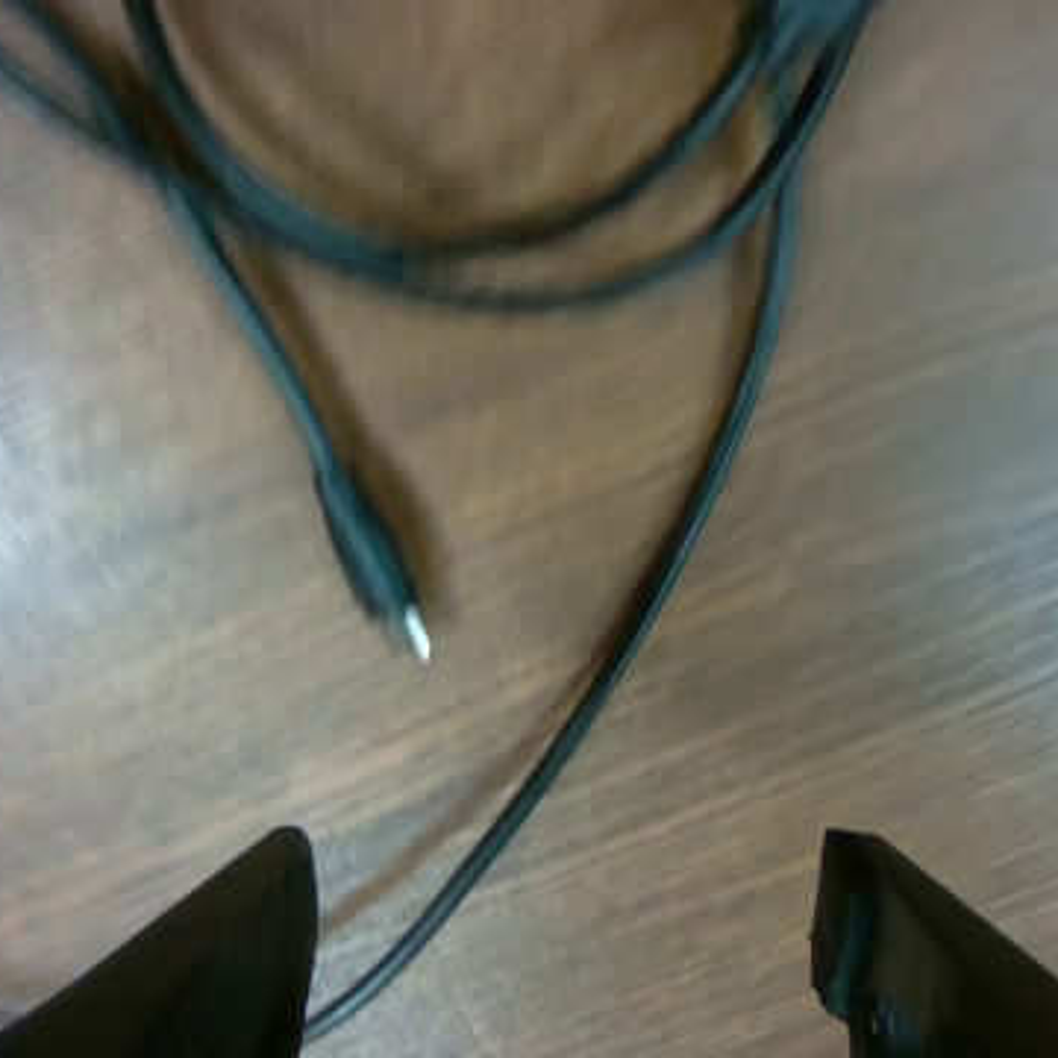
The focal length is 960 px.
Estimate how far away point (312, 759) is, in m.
0.14
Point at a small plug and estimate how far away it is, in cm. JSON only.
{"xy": [365, 545], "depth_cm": 13.0}
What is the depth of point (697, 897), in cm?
15.7
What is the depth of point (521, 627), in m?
0.14
